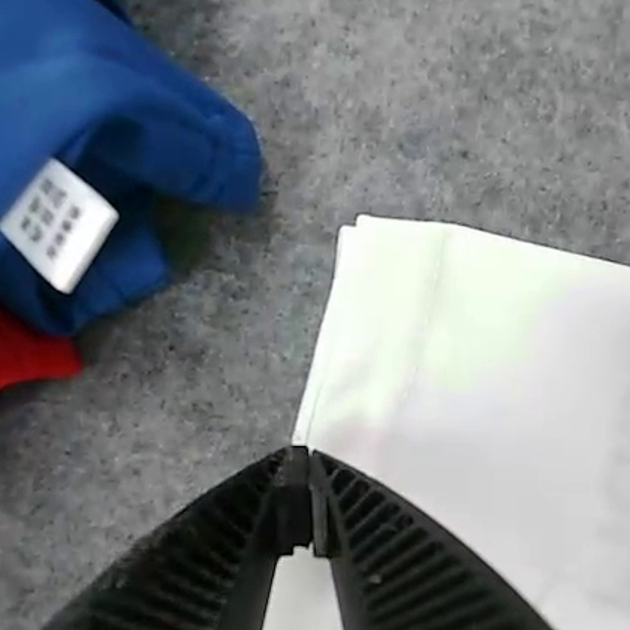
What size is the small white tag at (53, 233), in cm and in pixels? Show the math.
Actual size ≈ 1.4 cm
Edge pixels: (30, 262), (91, 188)
Size in the image = sqrt((91 - 30)^2 + (262 - 188)^2) = 96 px
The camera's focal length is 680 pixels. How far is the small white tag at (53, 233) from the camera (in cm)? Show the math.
Distance = focal length * actual size / size in the image = 680 * 1.4 / 96 = 9.9 cm
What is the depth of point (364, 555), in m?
0.10
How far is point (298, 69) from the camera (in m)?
0.15
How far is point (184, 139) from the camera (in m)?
0.12
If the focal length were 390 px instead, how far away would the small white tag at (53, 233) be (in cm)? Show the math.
Distance = focal length * actual size / size in the image = 390 * 1.4 / 96 = 5.7 cm
